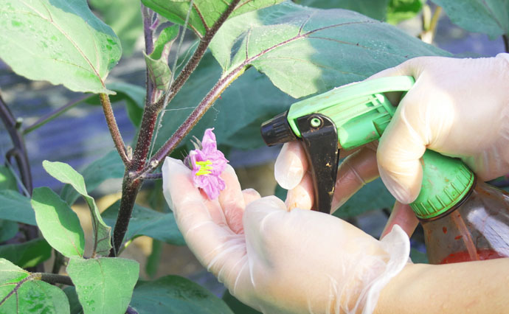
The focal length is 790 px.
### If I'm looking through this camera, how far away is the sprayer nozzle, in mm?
The photo places the sprayer nozzle at a depth of 541 millimetres.

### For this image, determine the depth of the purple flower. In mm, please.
The purple flower has a depth from the camera of 567 millimetres.

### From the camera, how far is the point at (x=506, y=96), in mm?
The scene depth at the point at (x=506, y=96) is 545 millimetres.

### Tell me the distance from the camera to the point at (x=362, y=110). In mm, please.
The point at (x=362, y=110) lies at roughly 533 millimetres from the camera.

